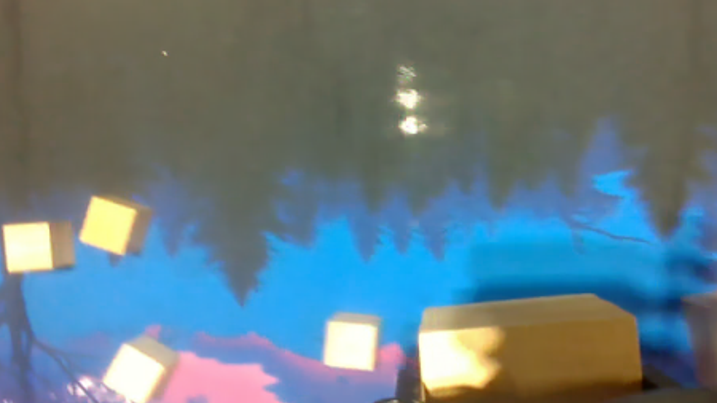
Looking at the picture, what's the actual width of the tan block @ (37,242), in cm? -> Approximately 2.9cm.
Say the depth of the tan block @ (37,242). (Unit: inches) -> The tan block @ (37,242) sits about 18.1in away.
